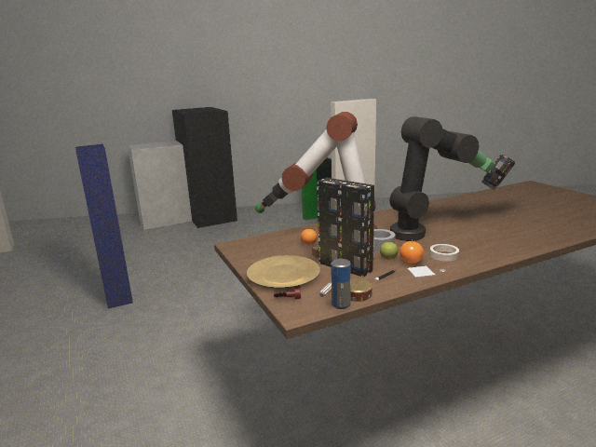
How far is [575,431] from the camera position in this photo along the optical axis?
5.232ft

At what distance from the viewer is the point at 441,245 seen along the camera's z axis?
159.3 cm

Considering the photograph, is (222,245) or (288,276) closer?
(288,276)

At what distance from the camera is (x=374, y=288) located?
136.0cm

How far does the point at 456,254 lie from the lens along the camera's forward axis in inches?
59.96

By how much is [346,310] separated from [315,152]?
0.666 m

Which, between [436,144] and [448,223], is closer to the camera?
[436,144]

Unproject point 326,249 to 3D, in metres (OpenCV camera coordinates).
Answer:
(0.094, 0.085, 1.500)

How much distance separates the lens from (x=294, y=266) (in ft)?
4.971

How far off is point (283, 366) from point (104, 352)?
0.871 meters

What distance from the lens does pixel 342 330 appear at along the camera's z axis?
2.252 metres

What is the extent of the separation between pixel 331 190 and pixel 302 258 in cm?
27.7

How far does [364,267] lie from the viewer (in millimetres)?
1422

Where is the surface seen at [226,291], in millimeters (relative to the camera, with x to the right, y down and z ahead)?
(-425, 403, 2690)

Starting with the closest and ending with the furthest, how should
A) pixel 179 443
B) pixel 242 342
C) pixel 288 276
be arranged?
pixel 288 276, pixel 179 443, pixel 242 342

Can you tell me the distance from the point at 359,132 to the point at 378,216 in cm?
86.9

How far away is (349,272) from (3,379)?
1.722 meters

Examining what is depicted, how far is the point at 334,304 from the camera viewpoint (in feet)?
4.106

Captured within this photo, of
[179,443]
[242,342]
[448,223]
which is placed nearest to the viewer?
[179,443]

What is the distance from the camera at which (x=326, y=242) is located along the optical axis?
4.894 ft

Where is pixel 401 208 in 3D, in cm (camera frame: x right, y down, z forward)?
(38.7, -5.7, 168.0)

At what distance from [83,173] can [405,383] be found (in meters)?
1.831
